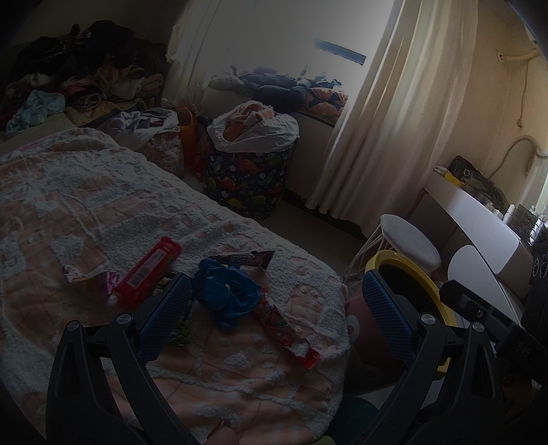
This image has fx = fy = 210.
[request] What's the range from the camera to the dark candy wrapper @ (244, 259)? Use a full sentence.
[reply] The dark candy wrapper @ (244, 259) sits 0.253 meters from the camera.
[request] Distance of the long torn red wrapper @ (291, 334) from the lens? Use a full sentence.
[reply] Looking through the camera, the long torn red wrapper @ (291, 334) is about 0.188 meters away.
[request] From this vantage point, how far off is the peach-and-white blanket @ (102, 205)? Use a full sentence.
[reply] The z-distance from the camera to the peach-and-white blanket @ (102, 205) is 0.237 meters.
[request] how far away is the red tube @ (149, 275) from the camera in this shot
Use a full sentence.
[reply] The camera's distance to the red tube @ (149, 275) comes out to 0.173 meters.
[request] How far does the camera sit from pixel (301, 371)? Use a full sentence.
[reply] Looking through the camera, pixel (301, 371) is about 0.172 meters away.
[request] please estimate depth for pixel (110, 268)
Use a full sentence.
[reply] The camera's distance to pixel (110, 268) comes out to 0.179 meters.
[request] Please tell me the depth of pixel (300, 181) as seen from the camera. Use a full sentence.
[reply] The range from the camera to pixel (300, 181) is 1.418 meters.
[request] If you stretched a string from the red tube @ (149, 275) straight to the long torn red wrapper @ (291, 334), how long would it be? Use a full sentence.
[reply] A straight line from the red tube @ (149, 275) to the long torn red wrapper @ (291, 334) would be 0.152 meters long.
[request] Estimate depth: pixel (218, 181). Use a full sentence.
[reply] From the look of it, pixel (218, 181) is 1.157 meters from the camera.
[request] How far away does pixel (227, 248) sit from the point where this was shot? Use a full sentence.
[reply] The camera sees pixel (227, 248) at a depth of 0.282 meters.
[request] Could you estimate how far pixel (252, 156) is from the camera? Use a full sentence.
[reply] Pixel (252, 156) has a depth from the camera of 1.015 meters.
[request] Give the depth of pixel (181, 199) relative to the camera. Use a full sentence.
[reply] The scene depth at pixel (181, 199) is 0.315 meters.
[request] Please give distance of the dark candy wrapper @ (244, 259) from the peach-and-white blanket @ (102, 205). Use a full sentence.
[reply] The segment joining the dark candy wrapper @ (244, 259) and the peach-and-white blanket @ (102, 205) has a length of 0.230 meters.
